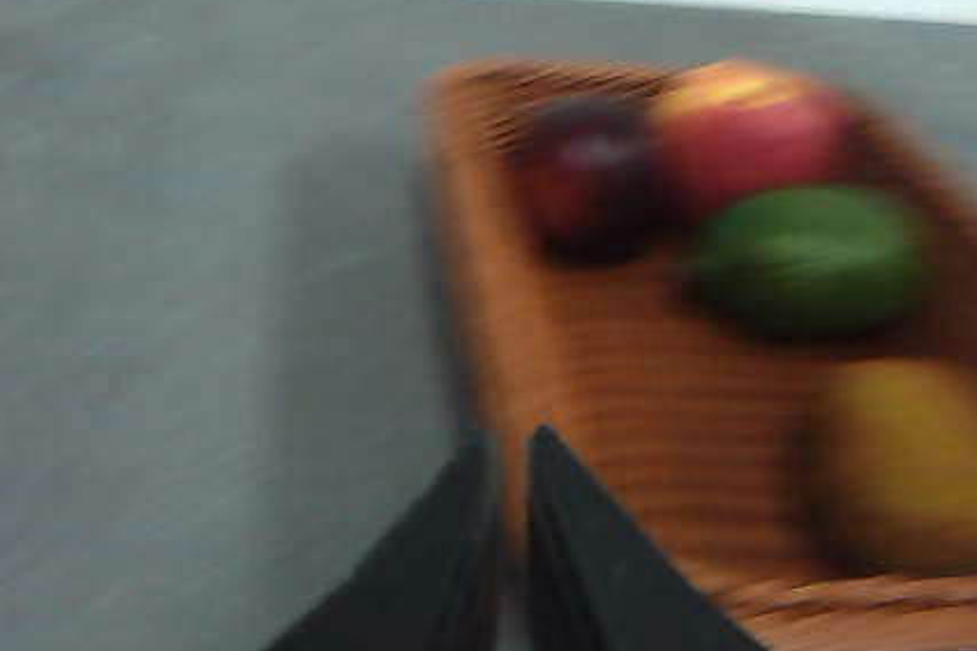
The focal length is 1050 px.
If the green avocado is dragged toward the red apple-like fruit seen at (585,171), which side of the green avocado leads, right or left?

left

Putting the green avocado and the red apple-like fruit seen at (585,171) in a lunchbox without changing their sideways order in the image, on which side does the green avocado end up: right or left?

right

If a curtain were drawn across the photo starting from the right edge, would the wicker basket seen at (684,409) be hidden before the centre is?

yes

